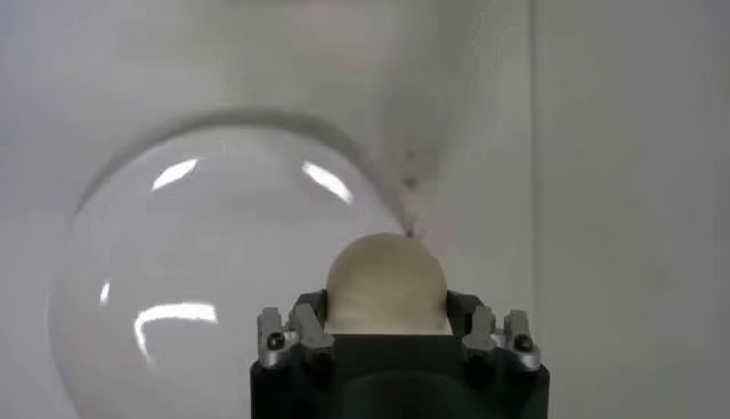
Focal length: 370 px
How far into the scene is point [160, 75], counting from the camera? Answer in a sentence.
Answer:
Measured from the camera, point [160, 75] is 34.6 cm away.
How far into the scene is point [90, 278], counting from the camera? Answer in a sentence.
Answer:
Measured from the camera, point [90, 278] is 32.8 cm away.
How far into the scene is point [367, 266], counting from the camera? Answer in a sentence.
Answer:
Measured from the camera, point [367, 266] is 22.6 cm away.
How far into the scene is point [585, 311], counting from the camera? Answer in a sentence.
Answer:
Measured from the camera, point [585, 311] is 44.7 cm away.
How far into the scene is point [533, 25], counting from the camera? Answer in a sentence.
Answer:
Measured from the camera, point [533, 25] is 43.3 cm away.
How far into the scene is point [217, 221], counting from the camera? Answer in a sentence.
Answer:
Measured from the camera, point [217, 221] is 35.5 cm away.
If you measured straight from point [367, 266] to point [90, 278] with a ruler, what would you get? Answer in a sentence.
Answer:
The straight-line distance between point [367, 266] and point [90, 278] is 26.7 cm.
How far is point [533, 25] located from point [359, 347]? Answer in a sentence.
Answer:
The segment joining point [533, 25] and point [359, 347] has a length of 43.7 cm.
